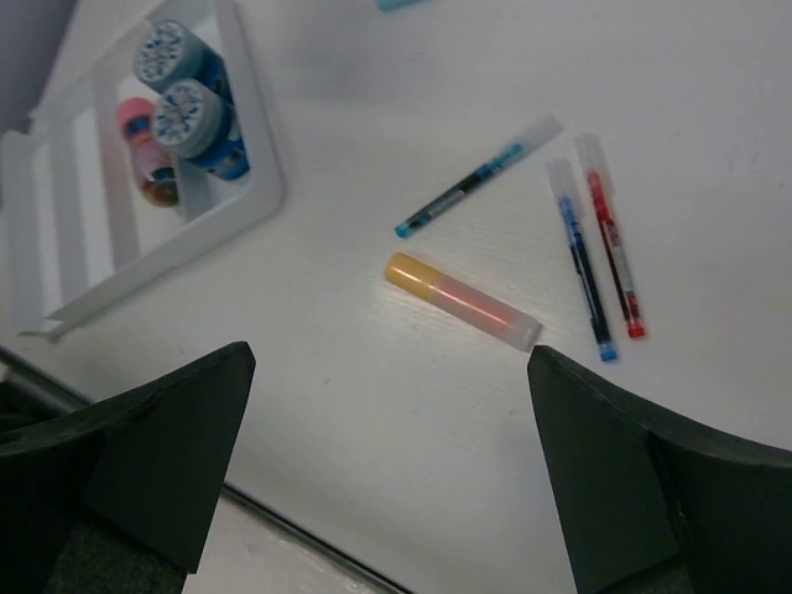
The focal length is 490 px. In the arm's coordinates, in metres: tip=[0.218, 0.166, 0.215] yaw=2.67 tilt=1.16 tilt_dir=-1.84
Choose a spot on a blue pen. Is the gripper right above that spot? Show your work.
Blue pen: at (559, 170)
Spot straight below the gripper: (527, 388)
Error right in the image ≈ 0.033 m
Error up in the image ≈ 0.149 m
Image right, in the arm's axes = (cos(yaw), sin(yaw)) = (cos(2.67), sin(2.67)) = (-0.891, 0.454)
Image up, in the arm's axes = (-sin(yaw), cos(yaw)) = (-0.454, -0.891)
Move = error right × image right + error up × image up = 0.033 × (-0.891, 0.454) + 0.149 × (-0.454, -0.891) = (-0.097, -0.118) m
Goal = tip + move = (0.218, 0.166) + (-0.097, -0.118) = (0.121, 0.048) m
Length of the move = √((-0.097)² + (-0.118)²) = 0.153 m
Lined up (within 0.02 m)? 0.153 ≥ 0.02, so no
